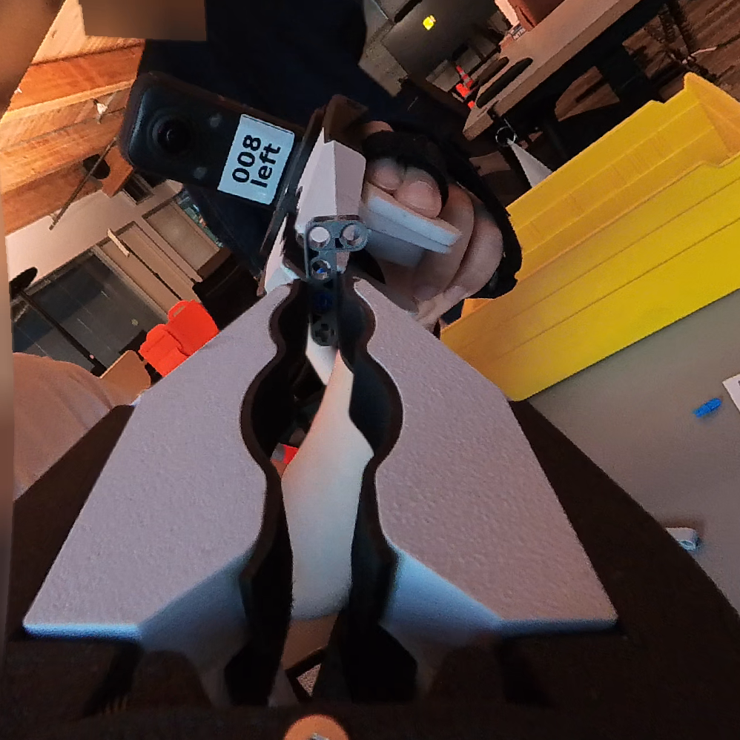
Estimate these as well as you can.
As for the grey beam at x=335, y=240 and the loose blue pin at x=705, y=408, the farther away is the loose blue pin.
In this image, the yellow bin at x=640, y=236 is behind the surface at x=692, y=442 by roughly 2 in.
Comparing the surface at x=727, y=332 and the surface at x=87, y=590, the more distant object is the surface at x=727, y=332.
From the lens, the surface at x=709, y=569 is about 12 in away.
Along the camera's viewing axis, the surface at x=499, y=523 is 3 in out.
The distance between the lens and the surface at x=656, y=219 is 17 in.
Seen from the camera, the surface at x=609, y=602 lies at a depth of 3 in.
